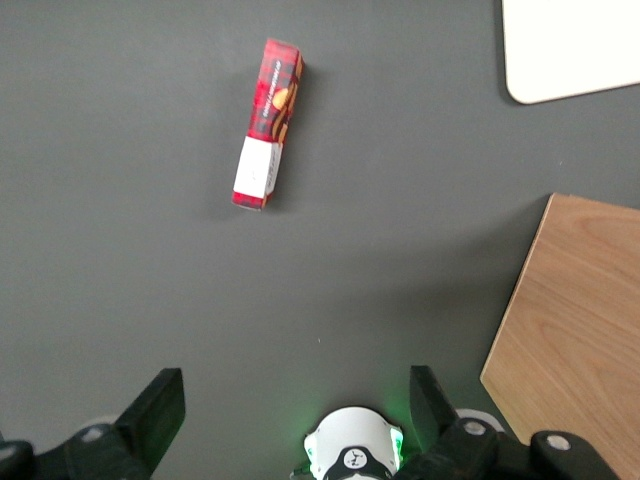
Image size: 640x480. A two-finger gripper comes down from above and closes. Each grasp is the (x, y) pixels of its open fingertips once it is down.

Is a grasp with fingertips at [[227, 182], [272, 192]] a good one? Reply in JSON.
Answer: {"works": false, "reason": "off_balance"}

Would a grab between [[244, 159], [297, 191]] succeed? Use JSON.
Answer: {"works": false, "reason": "off_balance"}

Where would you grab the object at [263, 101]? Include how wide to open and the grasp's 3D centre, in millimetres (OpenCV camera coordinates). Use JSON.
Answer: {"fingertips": [[237, 126], [293, 131]], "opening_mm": 77, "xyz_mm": [-78, -158, 525]}

